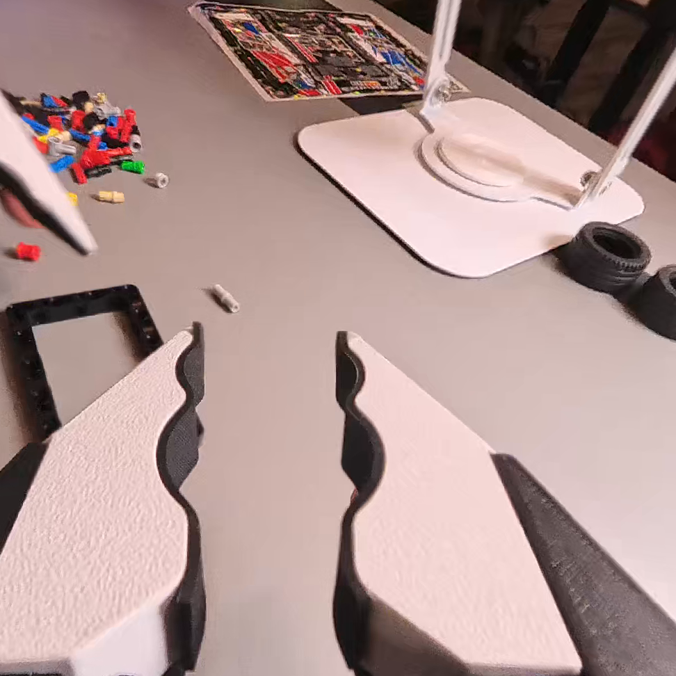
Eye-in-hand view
does the surface at [200, 279] exceed 200 millimetres in distance from the camera
True or false?
=> true
camera distance: the surface at [673, 156] less than the surface at [270, 109]? True or false?
=> false
What's the range from the camera to the surface at [245, 569]?
=> 182 millimetres
